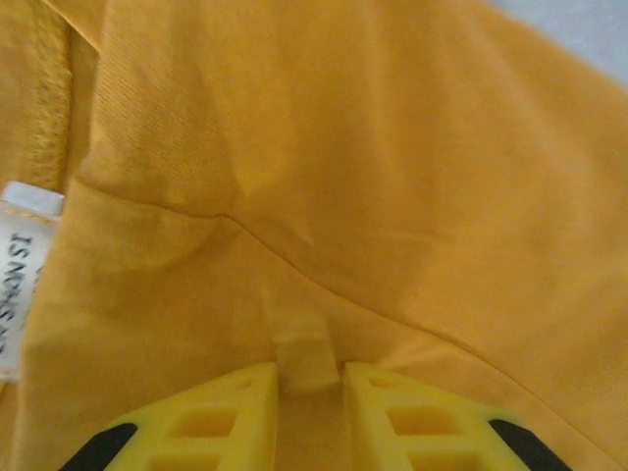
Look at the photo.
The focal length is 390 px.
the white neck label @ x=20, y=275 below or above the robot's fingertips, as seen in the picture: above
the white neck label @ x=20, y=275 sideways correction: left by 6.8 centimeters
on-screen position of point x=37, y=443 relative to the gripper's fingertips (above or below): below
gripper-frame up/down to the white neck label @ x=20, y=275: up by 2.5 centimeters
